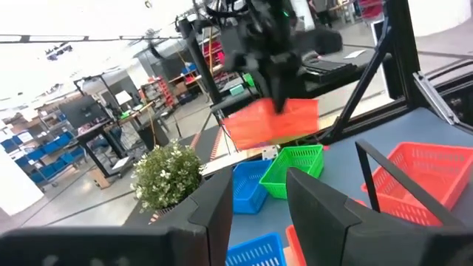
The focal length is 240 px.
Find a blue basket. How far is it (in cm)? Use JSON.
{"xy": [250, 176], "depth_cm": 68.6}
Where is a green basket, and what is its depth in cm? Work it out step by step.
Position in the image: (303, 157)
Opposite edges: (264, 186), (322, 149)
Span in the image = sqrt((322 - 264)^2 + (186 - 149)^2) = 69 px
Real span: about 16.6 cm
Depth = focal length * real span / span in the image = 240 * 16.6 / 69 = 57.7 cm
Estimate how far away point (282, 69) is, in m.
0.33
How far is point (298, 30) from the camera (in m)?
0.28
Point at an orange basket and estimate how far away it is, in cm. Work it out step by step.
Position in the image: (255, 125)
Opposite edges: (267, 98), (276, 138)
Span in the image = sqrt((276 - 267)^2 + (138 - 98)^2) = 41 px
Real span: about 6.3 cm
Depth = focal length * real span / span in the image = 240 * 6.3 / 41 = 36.9 cm
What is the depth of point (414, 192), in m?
0.21
